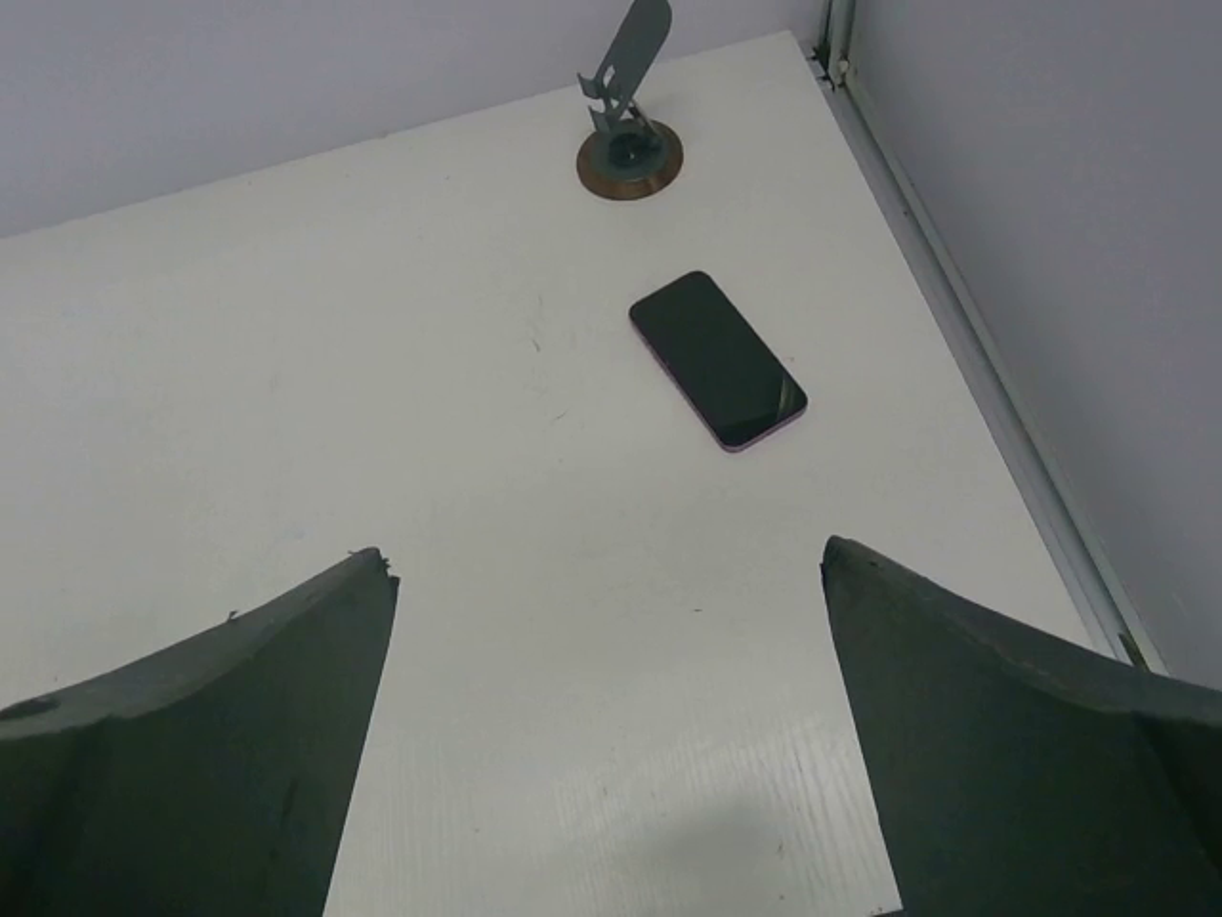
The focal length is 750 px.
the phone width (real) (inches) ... 2.7
